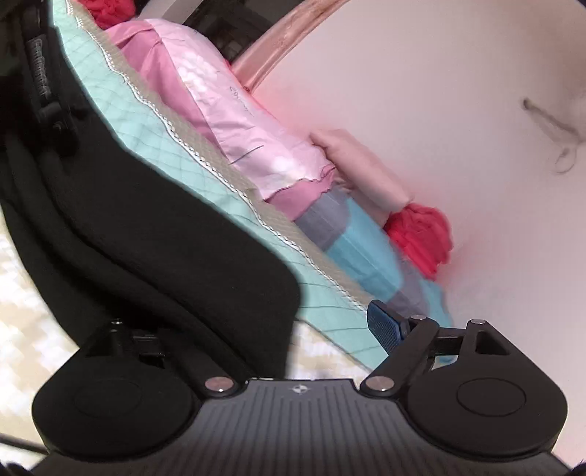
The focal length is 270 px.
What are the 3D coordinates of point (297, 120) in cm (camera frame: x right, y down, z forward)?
(-1.1, -58.2, 127.7)

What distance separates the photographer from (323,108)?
48.61 inches

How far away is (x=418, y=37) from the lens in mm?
1012

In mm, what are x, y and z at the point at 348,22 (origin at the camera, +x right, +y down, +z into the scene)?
(251, -1105, 1068)

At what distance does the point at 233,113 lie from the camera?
723 millimetres

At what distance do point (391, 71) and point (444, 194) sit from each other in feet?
2.17

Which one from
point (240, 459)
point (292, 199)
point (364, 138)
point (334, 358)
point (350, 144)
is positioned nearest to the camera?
point (240, 459)

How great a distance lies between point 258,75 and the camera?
1263 millimetres

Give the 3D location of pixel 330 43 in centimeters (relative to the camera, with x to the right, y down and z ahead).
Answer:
(15.7, -98.0, 112.8)

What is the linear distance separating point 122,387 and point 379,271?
0.78 m

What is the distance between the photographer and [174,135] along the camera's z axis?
28.0 centimetres

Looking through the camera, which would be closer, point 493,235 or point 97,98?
point 97,98

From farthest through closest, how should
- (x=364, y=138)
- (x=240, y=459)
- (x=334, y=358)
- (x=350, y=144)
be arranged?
(x=364, y=138) > (x=350, y=144) > (x=334, y=358) > (x=240, y=459)

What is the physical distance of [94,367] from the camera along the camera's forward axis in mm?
50

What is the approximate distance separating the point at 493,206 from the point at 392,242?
65.6 cm

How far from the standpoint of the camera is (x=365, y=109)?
1.19m

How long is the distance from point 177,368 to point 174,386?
1.4 cm

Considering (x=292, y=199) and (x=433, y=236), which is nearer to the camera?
(x=292, y=199)

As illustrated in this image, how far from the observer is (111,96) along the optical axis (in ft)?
0.75

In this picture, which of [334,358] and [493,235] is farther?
[493,235]

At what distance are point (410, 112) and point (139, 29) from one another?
122.8 centimetres

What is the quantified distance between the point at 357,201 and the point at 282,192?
17.13 inches

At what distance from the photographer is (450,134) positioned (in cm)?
112.5
